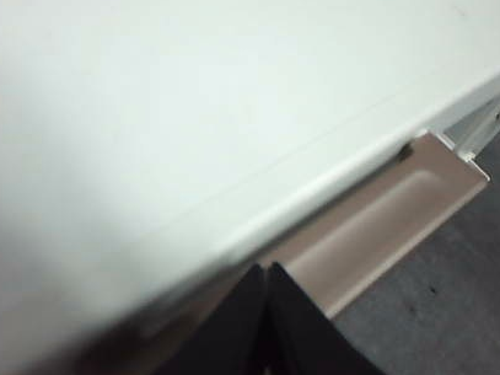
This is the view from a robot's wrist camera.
**Question:** What distance lies between the tan door handle and the tips of the gripper?
a. 6.0cm
b. 8.5cm
c. 4.3cm
**Answer:** a

